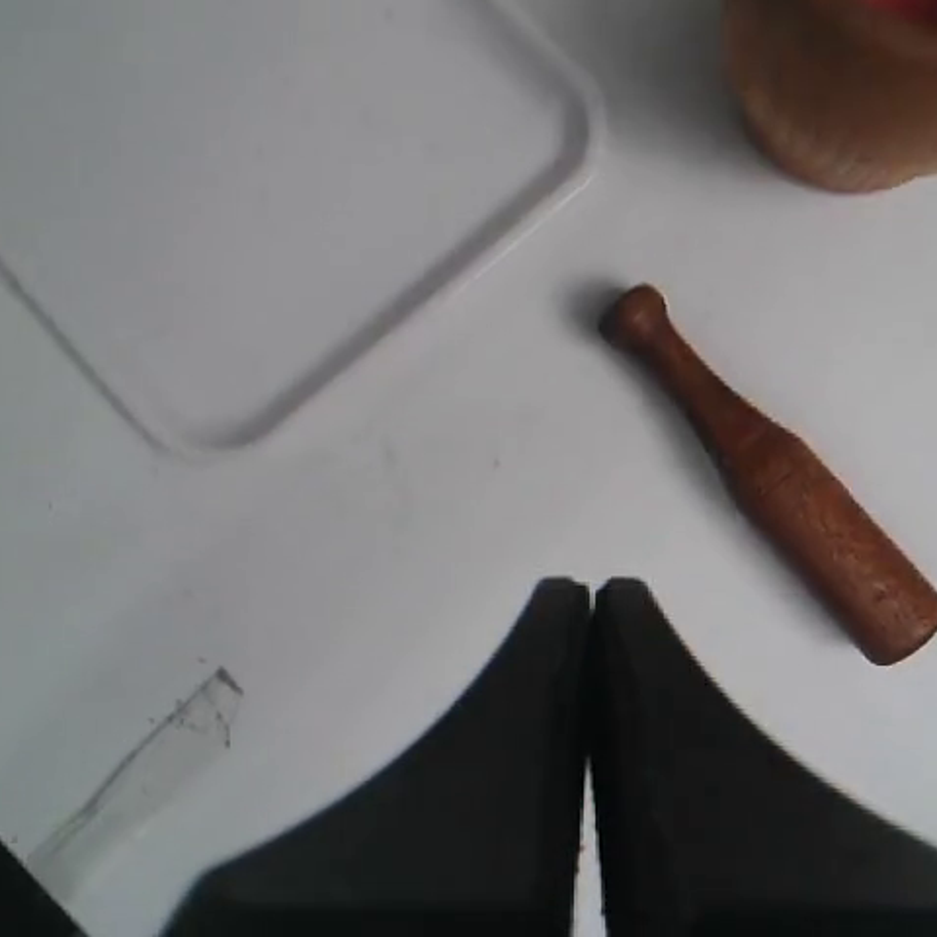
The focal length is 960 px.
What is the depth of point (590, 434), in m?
0.328
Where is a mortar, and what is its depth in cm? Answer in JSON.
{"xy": [906, 88], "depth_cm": 23.6}
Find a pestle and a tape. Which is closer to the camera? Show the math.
Pestle: at (775, 475), depth: about 29.6 cm
Tape: at (141, 777), depth: about 32.6 cm
Comparison: 29.6 < 32.6
Closer: pestle
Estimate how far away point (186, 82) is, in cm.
34.0
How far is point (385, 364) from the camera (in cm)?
33.2
